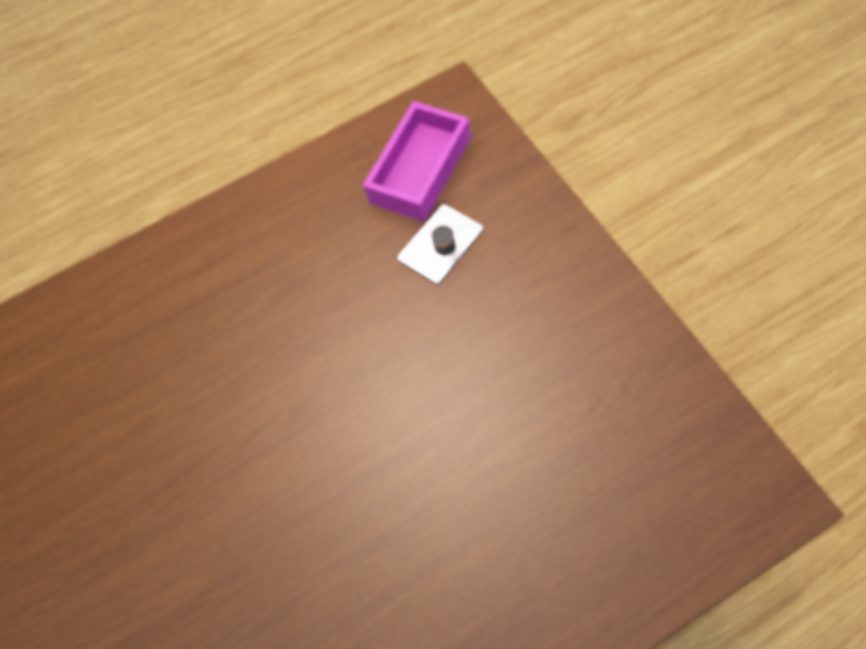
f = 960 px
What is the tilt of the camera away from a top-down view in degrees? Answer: 27 degrees
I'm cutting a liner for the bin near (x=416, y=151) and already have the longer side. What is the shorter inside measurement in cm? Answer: 6cm
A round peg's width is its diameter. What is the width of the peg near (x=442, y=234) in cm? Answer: 3cm
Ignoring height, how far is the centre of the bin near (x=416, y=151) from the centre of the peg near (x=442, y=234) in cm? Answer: 13cm
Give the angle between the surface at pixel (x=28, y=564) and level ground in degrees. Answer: 0 degrees
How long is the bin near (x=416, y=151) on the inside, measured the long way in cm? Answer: 13cm
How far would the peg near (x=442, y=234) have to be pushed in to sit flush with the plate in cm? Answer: 3cm
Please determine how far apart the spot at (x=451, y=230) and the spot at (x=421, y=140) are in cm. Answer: 17cm
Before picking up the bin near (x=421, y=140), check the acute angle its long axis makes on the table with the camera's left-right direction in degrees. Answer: 64 degrees
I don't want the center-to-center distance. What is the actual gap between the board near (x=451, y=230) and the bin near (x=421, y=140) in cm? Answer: 1cm
